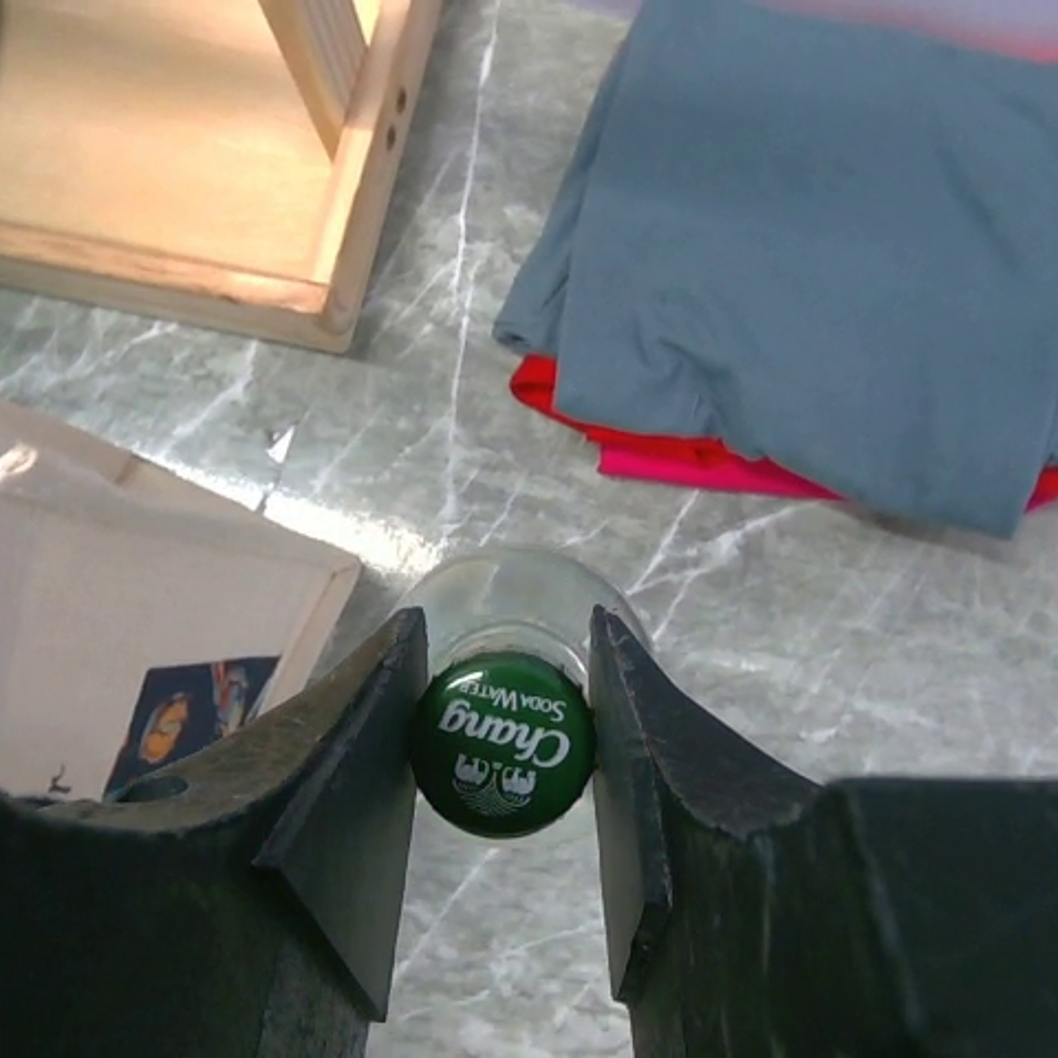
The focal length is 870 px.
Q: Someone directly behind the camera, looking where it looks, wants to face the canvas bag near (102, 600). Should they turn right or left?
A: left
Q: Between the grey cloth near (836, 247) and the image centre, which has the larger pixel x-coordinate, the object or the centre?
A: the object
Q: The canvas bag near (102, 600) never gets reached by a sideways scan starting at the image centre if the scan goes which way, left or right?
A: right
